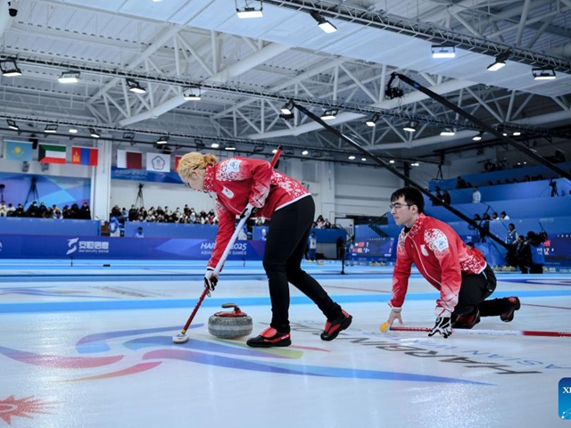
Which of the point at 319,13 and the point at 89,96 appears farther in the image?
the point at 89,96

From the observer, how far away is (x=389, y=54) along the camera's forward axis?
12.2 meters

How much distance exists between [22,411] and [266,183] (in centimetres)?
170

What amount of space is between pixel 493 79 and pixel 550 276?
222 inches

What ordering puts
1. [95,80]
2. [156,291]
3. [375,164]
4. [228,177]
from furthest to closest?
1. [375,164]
2. [95,80]
3. [156,291]
4. [228,177]

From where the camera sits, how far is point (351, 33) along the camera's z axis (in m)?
11.1

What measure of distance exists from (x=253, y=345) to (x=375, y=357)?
647mm

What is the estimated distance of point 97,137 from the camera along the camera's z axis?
21.9 meters

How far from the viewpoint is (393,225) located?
2497 cm

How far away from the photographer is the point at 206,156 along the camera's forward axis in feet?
10.3

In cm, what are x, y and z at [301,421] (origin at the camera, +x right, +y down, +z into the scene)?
(4, 60, 158)

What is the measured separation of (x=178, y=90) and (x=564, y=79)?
1173 cm

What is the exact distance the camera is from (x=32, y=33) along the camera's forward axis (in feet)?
50.3

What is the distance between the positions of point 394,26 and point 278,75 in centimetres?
945

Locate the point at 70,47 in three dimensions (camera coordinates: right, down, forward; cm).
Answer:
(-688, -534, 1705)

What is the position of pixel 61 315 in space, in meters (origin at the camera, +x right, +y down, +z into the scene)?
(-1.74, 0.79, 4.12)

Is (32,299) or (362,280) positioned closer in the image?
(32,299)

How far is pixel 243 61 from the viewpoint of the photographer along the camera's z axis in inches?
590

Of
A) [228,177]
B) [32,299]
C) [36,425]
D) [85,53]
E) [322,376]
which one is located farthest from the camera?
[85,53]

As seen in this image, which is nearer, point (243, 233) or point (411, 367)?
point (411, 367)

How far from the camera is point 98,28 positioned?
1543cm

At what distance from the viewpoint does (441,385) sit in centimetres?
207

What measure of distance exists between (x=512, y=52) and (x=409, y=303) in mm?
8480
